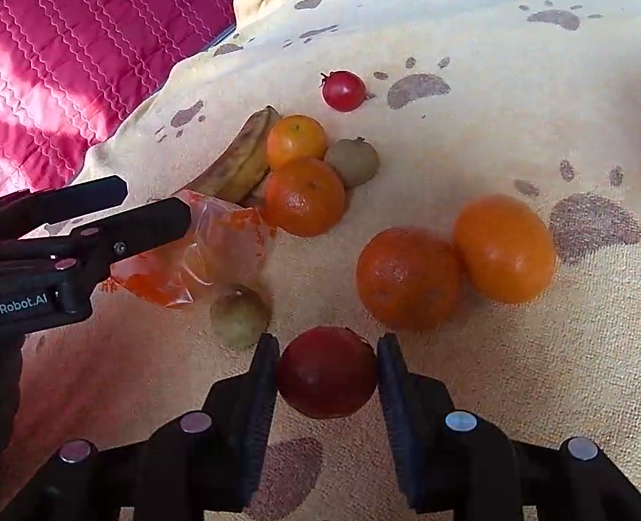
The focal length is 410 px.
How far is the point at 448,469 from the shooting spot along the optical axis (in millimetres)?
68

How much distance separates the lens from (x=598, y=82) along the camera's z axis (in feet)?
0.63

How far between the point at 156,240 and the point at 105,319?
10.5 cm

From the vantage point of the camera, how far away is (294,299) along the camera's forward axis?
185 millimetres

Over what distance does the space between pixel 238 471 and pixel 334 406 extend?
4.3 cm

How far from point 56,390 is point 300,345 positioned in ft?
0.62

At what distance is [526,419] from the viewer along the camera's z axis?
0.12 m

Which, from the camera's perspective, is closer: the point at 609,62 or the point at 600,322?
the point at 600,322

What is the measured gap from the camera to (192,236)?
174 mm

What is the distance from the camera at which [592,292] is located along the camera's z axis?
134 mm

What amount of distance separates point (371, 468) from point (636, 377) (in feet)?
0.33

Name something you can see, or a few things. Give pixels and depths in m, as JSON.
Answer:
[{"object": "red tomato", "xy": [327, 372], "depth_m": 0.108}, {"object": "bag", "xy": [224, 245], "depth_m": 0.177}, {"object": "oranges", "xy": [305, 198], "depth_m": 0.186}]

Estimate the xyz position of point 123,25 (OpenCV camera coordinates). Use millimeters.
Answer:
(-489, -575, 791)

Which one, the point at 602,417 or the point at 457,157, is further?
the point at 457,157

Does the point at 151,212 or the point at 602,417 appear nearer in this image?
the point at 602,417

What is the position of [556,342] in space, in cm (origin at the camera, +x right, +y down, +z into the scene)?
(8.7, 3.1, 12.9)

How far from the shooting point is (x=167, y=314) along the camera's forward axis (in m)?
0.21

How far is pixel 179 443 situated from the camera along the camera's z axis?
0.07 m
